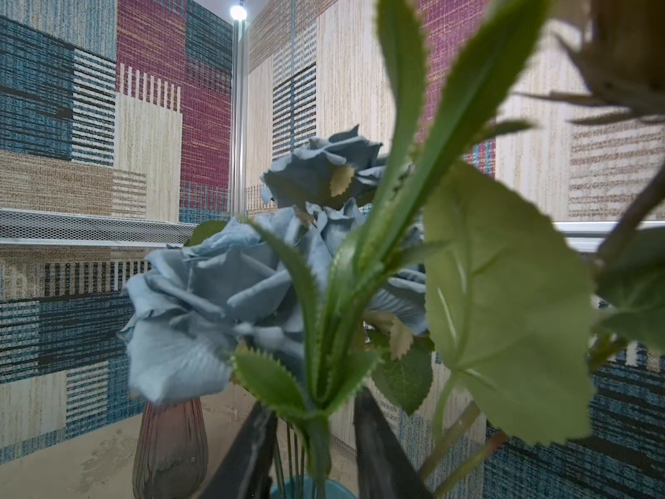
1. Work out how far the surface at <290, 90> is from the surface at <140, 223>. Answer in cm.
Measured in 3D, the distance from the surface at <290, 90> to the surface at <140, 223> is 44.5 cm.
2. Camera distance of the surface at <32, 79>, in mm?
The camera is separated from the surface at <32, 79> by 483 mm.
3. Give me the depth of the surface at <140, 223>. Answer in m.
The distance between the lens and the surface at <140, 223> is 0.601 m.
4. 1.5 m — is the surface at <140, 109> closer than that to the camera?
yes
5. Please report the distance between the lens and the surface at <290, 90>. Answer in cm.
The distance between the lens and the surface at <290, 90> is 64.9 cm.
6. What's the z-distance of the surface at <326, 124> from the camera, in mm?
Relative to the camera, the surface at <326, 124> sits at a depth of 577 mm.
